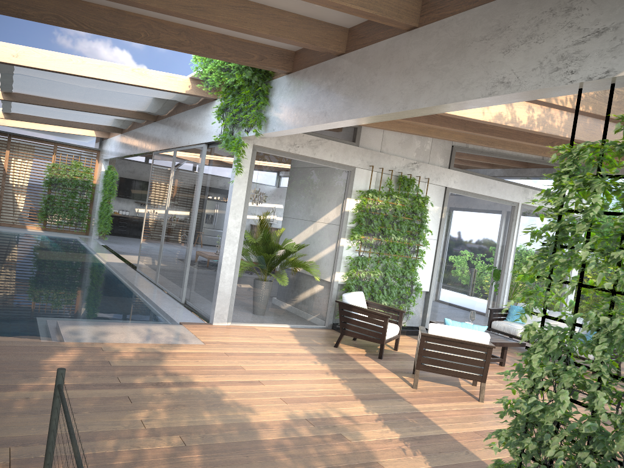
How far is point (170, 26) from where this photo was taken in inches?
227

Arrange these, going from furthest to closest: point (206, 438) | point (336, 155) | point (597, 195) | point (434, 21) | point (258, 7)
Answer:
point (336, 155), point (258, 7), point (434, 21), point (206, 438), point (597, 195)

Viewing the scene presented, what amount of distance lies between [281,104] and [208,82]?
5.81ft

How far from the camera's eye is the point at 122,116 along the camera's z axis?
12.1m

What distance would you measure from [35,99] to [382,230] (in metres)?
7.76

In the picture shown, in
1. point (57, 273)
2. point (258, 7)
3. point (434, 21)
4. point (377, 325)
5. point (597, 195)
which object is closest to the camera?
point (597, 195)

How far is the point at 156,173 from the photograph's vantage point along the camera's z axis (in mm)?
11795

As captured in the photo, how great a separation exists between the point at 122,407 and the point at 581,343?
334 centimetres

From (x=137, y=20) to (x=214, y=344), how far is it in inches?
149

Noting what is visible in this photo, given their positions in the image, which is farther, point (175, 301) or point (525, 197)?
point (525, 197)

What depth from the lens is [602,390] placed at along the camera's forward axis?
2.88 m

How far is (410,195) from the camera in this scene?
9.16 m

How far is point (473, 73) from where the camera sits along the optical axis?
387cm

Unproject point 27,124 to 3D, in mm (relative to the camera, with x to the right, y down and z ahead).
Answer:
(-8951, -3437, 16980)

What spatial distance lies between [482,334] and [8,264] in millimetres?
9371

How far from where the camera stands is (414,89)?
4.42m

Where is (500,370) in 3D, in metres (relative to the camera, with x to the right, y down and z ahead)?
(2.66, 1.92, 7.63)

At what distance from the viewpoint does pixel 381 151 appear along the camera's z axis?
8941mm

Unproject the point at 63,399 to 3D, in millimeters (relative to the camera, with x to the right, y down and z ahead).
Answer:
(-968, 644, 2102)

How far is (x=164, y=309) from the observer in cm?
844

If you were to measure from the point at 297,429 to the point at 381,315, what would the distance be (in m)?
3.06

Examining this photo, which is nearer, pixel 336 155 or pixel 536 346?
pixel 536 346

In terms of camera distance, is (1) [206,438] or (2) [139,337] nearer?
(1) [206,438]
